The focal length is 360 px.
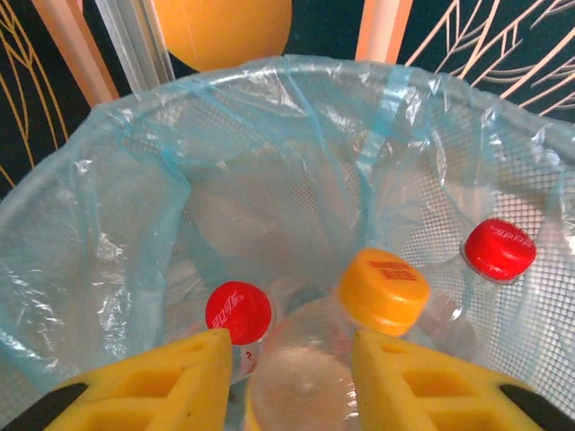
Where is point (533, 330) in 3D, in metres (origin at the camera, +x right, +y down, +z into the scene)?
(0.128, 0.059, 0.181)

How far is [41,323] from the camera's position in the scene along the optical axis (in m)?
0.132

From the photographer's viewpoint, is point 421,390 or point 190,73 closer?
point 421,390

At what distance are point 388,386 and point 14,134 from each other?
34.5 cm

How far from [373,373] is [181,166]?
0.155 meters

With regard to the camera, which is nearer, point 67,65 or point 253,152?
point 253,152

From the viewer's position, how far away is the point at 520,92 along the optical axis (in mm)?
353

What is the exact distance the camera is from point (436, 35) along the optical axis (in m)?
0.330

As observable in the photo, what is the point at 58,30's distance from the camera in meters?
0.308

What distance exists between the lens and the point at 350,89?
0.193 metres

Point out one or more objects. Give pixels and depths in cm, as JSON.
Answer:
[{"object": "blue-lined bin", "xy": [134, 180], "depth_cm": 17.5}]

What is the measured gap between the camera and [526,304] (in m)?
0.186

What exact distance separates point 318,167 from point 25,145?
25.4 cm

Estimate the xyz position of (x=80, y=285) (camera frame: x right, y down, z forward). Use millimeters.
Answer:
(-86, 28, 148)

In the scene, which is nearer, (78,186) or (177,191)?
(78,186)

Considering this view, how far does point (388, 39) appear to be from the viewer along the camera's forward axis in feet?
1.127

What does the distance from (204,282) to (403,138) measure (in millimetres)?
158

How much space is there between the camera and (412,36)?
1.102ft
